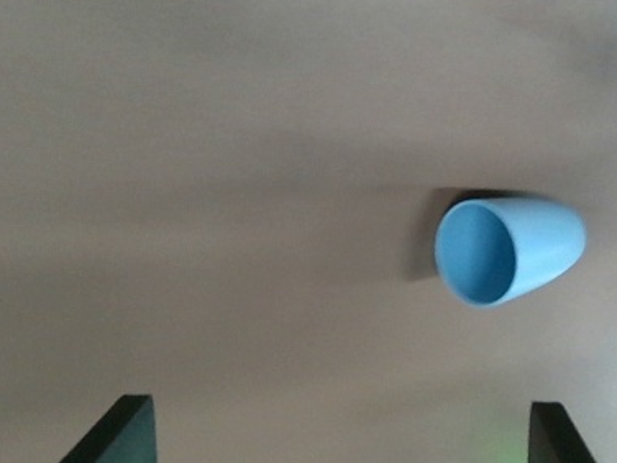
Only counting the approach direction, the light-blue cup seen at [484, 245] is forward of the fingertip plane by 33.1 cm.
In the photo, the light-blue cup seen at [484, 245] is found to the right of the gripper.
